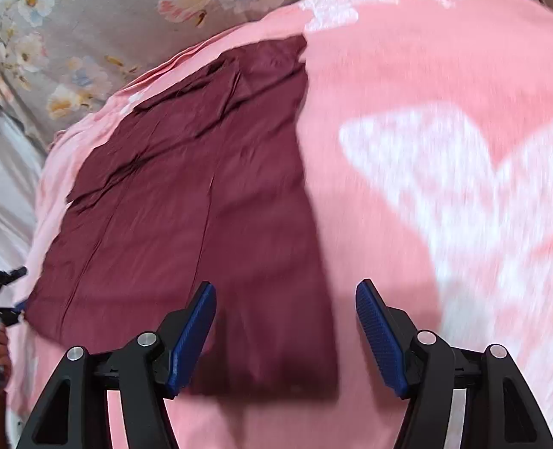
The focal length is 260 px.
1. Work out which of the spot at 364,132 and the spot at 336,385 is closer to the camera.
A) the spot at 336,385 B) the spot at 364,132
A) the spot at 336,385
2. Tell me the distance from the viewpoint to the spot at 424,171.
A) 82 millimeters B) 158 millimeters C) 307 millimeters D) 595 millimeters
B) 158 millimeters
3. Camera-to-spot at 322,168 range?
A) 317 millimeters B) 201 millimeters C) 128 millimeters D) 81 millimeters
B) 201 millimeters
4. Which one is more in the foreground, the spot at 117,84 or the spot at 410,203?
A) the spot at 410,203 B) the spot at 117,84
A) the spot at 410,203
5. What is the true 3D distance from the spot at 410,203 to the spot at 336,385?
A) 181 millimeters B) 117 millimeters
B) 117 millimeters
